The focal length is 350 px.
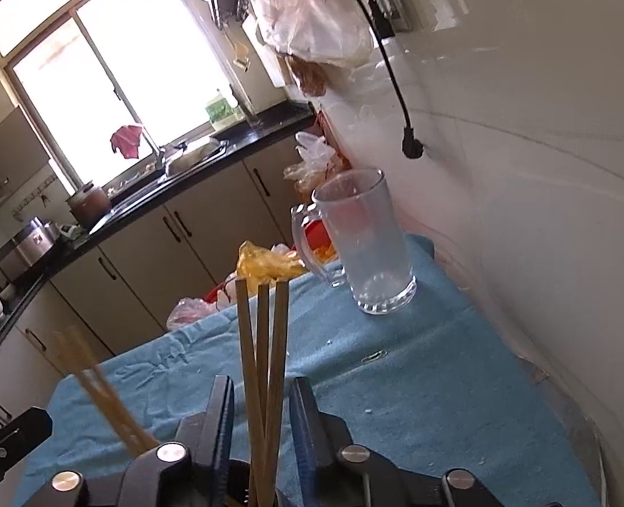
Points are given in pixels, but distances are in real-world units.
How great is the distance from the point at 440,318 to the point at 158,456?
13.32 inches

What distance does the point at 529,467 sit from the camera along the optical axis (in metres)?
0.190

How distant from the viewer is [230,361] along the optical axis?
0.421m

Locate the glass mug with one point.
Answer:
(364, 250)

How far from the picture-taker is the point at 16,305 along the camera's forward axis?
41.67 inches

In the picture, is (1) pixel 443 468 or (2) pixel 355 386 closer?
(1) pixel 443 468

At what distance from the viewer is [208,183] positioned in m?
1.326

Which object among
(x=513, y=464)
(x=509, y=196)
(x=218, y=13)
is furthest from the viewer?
(x=218, y=13)

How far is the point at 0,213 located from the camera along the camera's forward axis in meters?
1.551

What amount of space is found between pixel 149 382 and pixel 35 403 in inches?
39.98

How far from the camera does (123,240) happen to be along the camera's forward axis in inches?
52.68

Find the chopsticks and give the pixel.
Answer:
(262, 358)

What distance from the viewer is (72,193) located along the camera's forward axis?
1.678 metres

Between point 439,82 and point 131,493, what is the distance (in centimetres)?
49.7

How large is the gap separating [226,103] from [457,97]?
158.2cm

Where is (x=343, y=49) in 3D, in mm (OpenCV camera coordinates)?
(60, -318, 474)

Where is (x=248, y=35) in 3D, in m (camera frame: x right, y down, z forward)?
(-0.256, -1.055, 1.412)

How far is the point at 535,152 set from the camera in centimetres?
29.2

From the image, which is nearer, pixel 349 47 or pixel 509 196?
pixel 509 196
